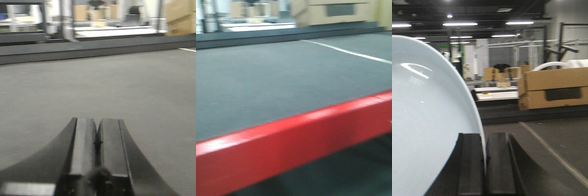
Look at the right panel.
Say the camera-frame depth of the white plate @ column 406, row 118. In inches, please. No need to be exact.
7 inches.
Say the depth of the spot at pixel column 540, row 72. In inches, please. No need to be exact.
49 inches.
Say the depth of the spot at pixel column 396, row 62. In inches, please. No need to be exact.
7 inches.
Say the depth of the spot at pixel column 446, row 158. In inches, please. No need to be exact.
6 inches.
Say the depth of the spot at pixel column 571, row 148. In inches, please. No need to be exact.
37 inches.
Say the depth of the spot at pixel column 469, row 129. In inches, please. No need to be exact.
6 inches.
